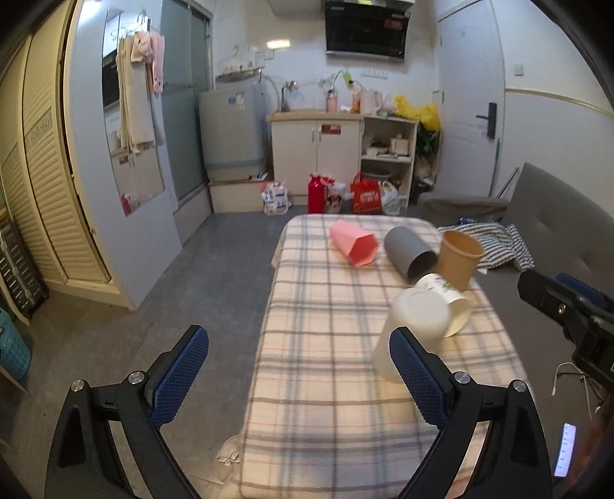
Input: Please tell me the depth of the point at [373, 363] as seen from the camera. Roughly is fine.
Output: 0.3 meters
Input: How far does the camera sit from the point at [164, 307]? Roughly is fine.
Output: 1.0 meters
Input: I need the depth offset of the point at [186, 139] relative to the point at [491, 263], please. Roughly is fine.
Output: 0.8 meters
